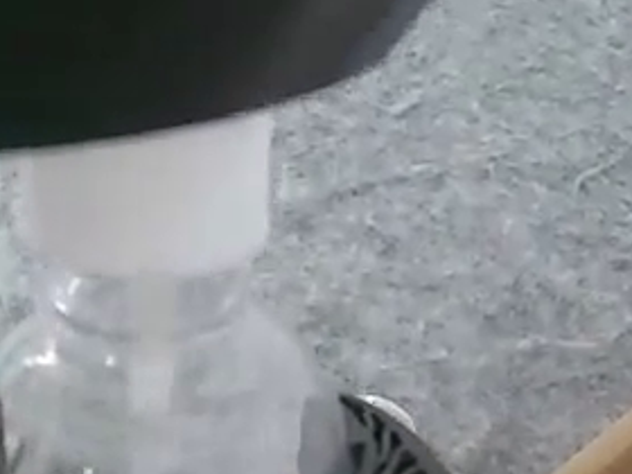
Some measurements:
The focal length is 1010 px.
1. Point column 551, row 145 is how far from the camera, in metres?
0.331 m, roughly.
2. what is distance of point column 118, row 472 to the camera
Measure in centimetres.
Somewhere near 10.6 cm.
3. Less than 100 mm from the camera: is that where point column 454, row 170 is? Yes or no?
No
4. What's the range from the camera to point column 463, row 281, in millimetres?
291 mm from the camera.
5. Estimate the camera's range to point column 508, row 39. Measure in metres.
0.365 m from the camera.
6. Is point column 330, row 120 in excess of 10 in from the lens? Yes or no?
Yes
